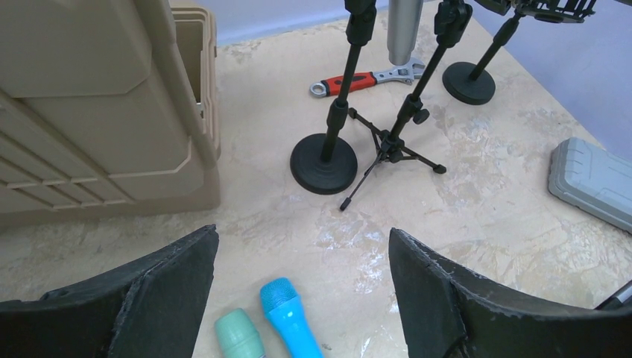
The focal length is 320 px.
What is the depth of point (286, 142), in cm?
53.8
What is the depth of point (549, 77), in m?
0.70
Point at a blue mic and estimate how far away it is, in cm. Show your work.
Location: (282, 305)
Opposite edges: (275, 328), (304, 316)
Size in pixels = √((304 - 275)² + (328 - 316)²) = 31 px
True size ≈ 3.6 cm
Depth = focal length · true size / size in pixels = 320 · 3.6 / 31 = 37.2 cm
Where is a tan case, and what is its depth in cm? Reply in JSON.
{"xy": [110, 130], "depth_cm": 17.1}
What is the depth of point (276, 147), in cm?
53.1
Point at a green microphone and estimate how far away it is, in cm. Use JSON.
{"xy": [235, 331], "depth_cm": 36.1}
